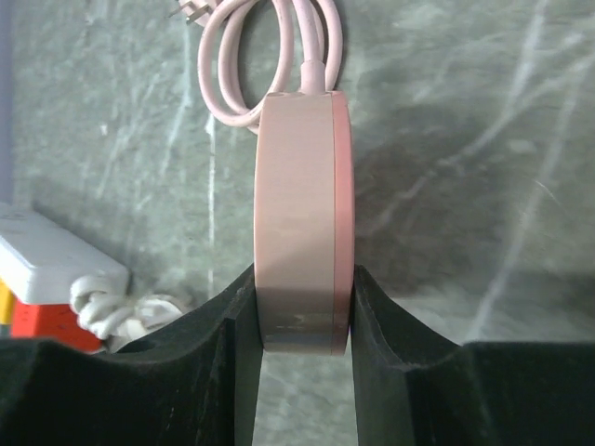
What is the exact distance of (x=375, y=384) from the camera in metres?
0.074

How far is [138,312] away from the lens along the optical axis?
28.1 centimetres

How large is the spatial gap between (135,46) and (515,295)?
1.177 ft

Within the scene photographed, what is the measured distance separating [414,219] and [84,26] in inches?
17.00

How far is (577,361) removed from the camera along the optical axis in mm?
31

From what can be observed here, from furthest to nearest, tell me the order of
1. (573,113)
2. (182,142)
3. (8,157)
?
(8,157) → (182,142) → (573,113)

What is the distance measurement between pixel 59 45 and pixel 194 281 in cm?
37.2

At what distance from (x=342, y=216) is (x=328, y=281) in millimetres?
19

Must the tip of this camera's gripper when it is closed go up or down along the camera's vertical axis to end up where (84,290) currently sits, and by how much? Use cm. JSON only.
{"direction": "down", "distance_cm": 3.3}

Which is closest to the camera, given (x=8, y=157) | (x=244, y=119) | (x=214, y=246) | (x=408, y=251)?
(x=408, y=251)

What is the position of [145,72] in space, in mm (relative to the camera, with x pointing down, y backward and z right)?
(-128, -350, -128)

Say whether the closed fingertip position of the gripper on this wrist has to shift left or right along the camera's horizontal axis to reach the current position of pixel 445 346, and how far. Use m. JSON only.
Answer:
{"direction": "right", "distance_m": 0.023}

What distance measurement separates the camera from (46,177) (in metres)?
0.526

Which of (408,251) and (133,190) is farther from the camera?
(133,190)

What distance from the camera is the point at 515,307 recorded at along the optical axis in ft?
0.496

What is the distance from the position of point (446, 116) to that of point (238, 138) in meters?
0.141

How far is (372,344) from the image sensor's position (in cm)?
7.8

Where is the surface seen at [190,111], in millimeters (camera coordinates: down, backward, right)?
(-82, -303, -79)

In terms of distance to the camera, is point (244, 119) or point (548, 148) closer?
point (548, 148)

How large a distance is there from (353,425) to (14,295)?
14.39 inches

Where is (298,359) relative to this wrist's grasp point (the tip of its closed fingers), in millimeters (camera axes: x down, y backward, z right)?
(60, -82, -4)

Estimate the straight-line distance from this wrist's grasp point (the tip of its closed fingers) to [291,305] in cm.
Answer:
3.2

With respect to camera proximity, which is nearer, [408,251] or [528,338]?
[528,338]

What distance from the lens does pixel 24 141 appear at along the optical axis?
0.590 meters

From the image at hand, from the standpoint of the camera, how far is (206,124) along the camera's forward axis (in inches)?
11.41

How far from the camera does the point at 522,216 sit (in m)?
0.149

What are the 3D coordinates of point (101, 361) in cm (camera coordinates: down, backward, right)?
(1.5, -4.3, -2.0)
